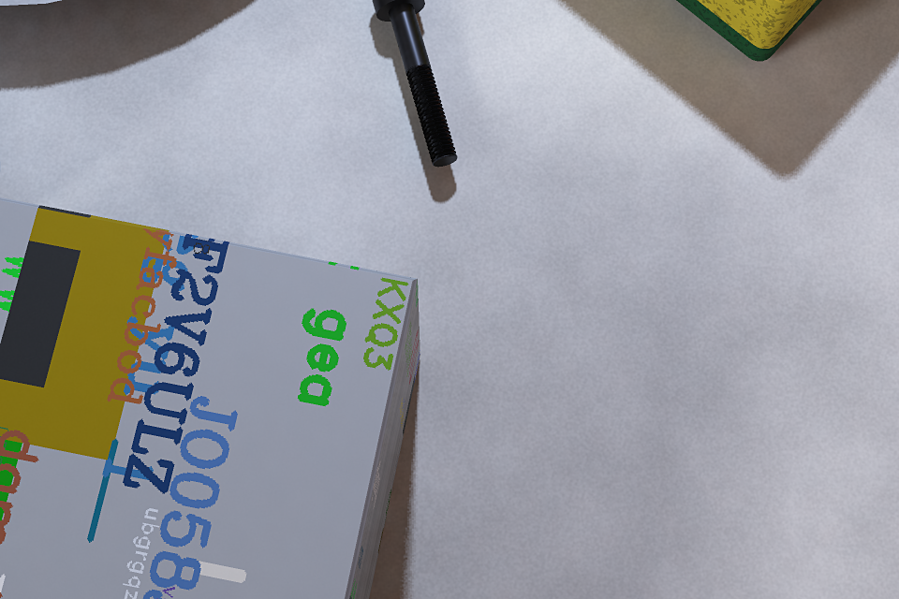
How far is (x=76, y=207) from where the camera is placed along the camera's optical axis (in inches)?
15.16

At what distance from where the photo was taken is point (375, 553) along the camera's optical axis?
352 millimetres

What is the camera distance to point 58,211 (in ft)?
1.051

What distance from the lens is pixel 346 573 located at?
30.3cm

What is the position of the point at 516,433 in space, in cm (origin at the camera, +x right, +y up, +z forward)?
(1.4, -2.9, 37.2)

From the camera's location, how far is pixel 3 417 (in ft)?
1.017

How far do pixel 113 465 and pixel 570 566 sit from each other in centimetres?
10.6

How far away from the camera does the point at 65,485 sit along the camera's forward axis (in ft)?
1.006

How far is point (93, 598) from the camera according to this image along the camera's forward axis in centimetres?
30.1

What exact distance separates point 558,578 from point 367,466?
0.241ft

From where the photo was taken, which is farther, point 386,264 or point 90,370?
point 386,264

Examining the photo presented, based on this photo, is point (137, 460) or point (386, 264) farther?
point (386, 264)

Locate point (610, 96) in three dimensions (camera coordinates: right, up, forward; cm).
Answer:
(3.6, 4.6, 39.3)

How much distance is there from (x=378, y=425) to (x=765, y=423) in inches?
4.04

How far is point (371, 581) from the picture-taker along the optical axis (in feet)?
1.175

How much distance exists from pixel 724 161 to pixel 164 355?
0.467ft

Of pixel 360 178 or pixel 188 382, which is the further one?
pixel 360 178

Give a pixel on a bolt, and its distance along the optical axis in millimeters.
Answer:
(420, 76), 386 millimeters
